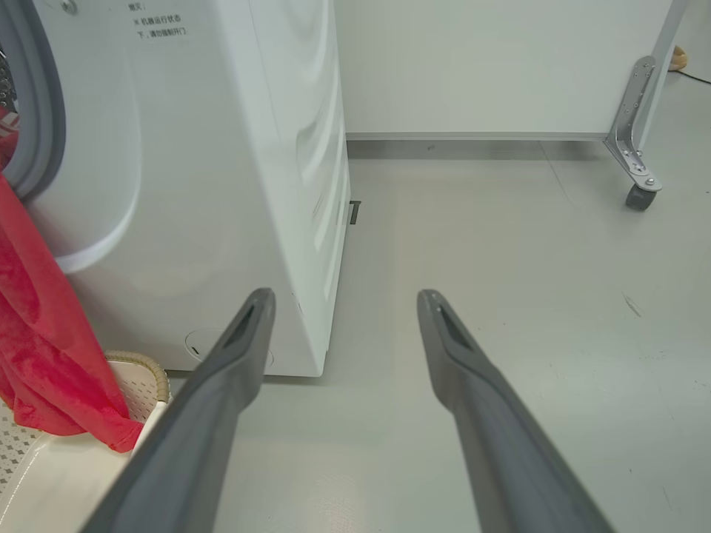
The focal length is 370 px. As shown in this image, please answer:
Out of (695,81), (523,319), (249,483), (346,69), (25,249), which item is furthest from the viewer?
(695,81)

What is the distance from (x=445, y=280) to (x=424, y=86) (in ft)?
1.343

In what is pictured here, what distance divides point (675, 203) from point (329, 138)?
682 millimetres

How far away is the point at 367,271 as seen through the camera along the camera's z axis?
2.045ft

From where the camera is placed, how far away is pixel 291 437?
0.433 metres

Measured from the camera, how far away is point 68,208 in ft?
0.968

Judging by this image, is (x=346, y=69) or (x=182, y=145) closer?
(x=182, y=145)

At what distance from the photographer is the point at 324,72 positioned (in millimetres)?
451

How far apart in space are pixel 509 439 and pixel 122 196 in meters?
0.311

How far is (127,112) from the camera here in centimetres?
22.3

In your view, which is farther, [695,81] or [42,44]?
[695,81]

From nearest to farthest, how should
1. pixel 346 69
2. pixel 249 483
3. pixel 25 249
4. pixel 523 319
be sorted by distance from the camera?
pixel 25 249
pixel 249 483
pixel 523 319
pixel 346 69

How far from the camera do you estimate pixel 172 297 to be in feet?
1.148

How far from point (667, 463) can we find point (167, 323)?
56.7cm

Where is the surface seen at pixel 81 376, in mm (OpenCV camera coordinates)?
(-293, 118, 363)

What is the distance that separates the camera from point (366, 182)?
81.7 cm

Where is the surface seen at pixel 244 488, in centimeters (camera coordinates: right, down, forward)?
(-12.3, 24.9, 39.4)

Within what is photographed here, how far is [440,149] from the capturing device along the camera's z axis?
898mm

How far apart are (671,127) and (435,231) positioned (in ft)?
2.397

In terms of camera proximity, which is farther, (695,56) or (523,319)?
(695,56)

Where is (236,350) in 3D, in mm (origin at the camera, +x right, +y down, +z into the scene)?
(-26, 18, 78)

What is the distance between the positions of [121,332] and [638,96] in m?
0.960

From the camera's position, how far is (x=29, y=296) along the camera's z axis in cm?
31.3
